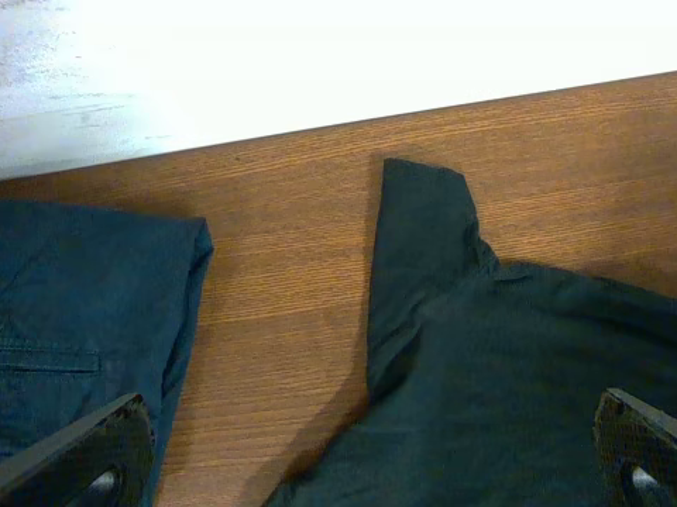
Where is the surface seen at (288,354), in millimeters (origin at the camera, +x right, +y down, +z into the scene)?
(-37, 77, 352)

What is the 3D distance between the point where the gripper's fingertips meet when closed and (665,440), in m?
0.052

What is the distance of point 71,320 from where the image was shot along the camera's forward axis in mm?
328

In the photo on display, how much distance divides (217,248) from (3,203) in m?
0.160

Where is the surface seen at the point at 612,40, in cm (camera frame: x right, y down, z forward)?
(19.8, -15.4, 31.2)

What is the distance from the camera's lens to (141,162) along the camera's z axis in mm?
401

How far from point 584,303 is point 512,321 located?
0.056 metres

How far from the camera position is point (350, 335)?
350mm

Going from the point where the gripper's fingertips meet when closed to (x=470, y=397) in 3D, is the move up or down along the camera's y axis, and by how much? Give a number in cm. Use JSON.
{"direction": "down", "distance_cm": 7.2}

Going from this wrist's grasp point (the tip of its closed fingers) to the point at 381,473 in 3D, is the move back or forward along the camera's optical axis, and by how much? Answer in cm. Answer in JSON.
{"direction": "forward", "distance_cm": 22.8}

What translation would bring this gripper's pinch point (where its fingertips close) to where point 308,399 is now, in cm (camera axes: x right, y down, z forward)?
(-2.9, 7.5, 24.9)

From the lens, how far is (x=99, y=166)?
40.5 cm

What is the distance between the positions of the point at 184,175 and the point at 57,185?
0.110m

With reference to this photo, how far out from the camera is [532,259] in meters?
0.345

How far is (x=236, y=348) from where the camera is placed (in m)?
0.358

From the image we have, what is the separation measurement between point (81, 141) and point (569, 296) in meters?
0.390

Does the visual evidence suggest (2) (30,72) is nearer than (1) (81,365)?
Yes

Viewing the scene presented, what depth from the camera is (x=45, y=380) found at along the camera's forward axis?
12.92 inches

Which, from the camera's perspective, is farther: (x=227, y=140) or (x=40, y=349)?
(x=227, y=140)

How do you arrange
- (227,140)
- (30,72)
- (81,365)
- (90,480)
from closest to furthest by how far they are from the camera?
(90,480) < (30,72) < (81,365) < (227,140)

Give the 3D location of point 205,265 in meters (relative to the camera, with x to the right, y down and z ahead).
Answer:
(-0.100, 0.009, 0.355)

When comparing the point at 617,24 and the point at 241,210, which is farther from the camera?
the point at 241,210

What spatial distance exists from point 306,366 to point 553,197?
23.5 cm

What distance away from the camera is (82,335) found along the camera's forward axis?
32.5 cm

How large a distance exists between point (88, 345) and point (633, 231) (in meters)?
0.409

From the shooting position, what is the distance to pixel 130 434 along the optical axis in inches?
3.61

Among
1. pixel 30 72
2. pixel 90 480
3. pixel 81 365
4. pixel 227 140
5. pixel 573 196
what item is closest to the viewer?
pixel 90 480
